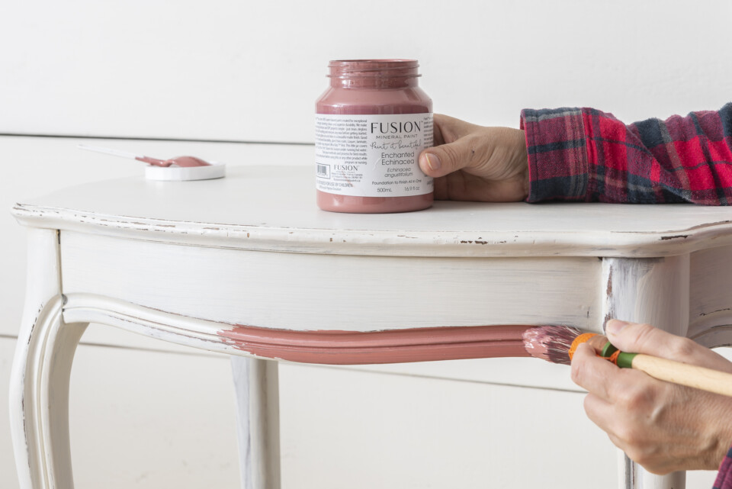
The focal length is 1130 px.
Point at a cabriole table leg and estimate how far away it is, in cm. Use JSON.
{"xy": [657, 310], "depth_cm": 75.0}
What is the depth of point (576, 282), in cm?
75.9
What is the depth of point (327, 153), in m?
0.84
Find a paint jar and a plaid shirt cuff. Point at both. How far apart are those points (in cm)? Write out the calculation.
Paint jar: pixel (373, 137), depth ≈ 82.4 cm
Plaid shirt cuff: pixel (557, 155), depth ≈ 90.1 cm
Gap in the image plane ≈ 14.8 cm
Depth gap = 90.1 - 82.4 = 7.7 cm
Total distance = sqrt(gap in the image plane^2 + depth gap^2) = sqrt(14.8^2 + 7.7^2) = 16.7 cm
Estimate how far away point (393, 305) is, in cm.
78.1
